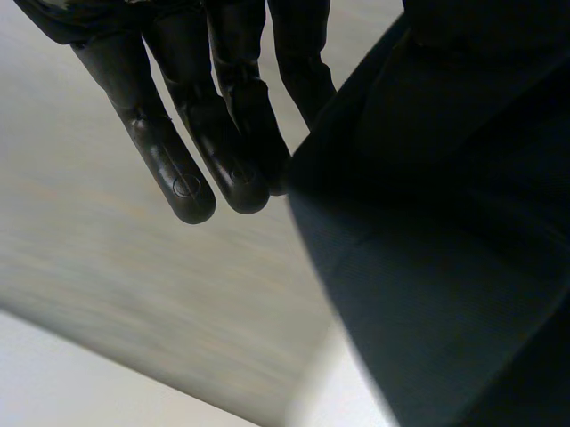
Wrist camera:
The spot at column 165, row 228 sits 0.616 m from the camera.
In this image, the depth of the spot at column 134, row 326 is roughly 0.632 m.
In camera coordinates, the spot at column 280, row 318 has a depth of 0.648 m.
